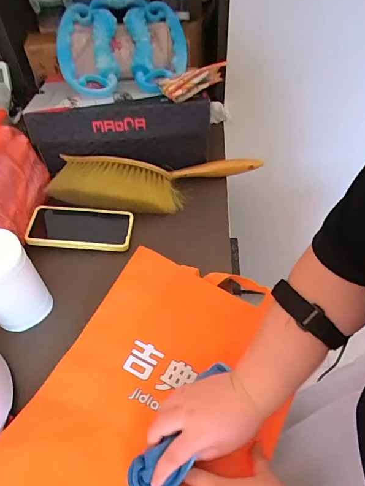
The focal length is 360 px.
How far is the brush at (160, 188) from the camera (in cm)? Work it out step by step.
Opposite edges: (61, 157), (263, 161)
True span across the line of sight ~ 36.4 cm
Span in the image = sqrt((263 - 61)**2 + (161 - 157)**2) = 202 px
Distance from the camera = focal length * true span / span in the image = 360 * 36.4 / 202 = 64.9 cm
